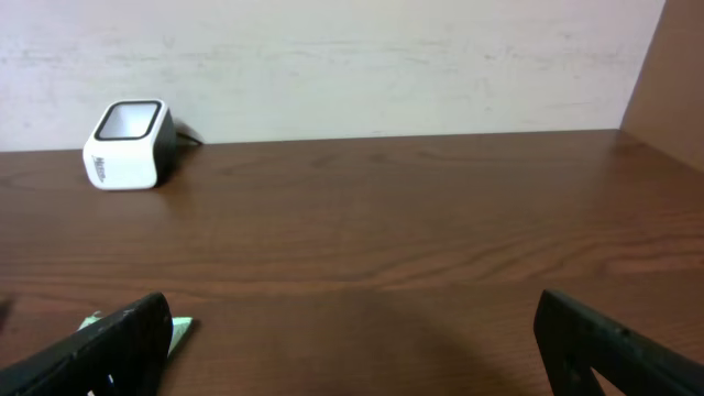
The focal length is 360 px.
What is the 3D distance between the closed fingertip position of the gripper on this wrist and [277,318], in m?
0.213

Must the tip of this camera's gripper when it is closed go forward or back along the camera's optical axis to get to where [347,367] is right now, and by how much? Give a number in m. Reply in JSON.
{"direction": "forward", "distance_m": 0.157}

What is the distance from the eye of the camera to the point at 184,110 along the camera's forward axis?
55.9cm

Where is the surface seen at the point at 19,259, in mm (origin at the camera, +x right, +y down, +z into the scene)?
(-331, 63, 355)

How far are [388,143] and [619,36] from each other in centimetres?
38.4

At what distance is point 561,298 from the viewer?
0.089m

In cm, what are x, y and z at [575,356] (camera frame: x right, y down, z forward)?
(5.3, 3.8, 8.3)

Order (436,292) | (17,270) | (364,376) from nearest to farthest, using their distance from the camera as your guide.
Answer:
(364,376), (436,292), (17,270)

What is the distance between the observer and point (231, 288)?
0.317 m

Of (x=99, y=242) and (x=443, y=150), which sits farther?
(x=443, y=150)

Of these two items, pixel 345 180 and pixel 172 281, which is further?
pixel 345 180

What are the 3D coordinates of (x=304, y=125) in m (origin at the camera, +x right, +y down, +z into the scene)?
(-0.073, -0.115, 0.583)

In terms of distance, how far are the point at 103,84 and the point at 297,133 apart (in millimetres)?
297

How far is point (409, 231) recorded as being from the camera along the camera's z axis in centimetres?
38.2

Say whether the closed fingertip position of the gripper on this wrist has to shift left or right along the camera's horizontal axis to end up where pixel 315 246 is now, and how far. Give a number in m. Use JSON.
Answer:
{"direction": "left", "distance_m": 0.034}

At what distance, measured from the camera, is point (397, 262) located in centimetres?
34.3

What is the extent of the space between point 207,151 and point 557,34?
22.19 inches

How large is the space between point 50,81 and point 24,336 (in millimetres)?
419

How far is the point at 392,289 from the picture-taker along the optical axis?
1.026ft

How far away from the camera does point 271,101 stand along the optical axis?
0.559 m

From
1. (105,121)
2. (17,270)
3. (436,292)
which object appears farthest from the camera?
(105,121)

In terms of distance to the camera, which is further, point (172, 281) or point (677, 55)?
point (677, 55)

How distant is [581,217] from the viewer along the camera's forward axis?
0.399 m

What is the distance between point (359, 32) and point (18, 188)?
0.513 metres

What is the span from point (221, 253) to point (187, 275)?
0.038m

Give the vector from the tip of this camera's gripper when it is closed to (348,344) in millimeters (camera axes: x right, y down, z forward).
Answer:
(0, 77, 173)

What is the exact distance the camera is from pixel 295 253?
356mm
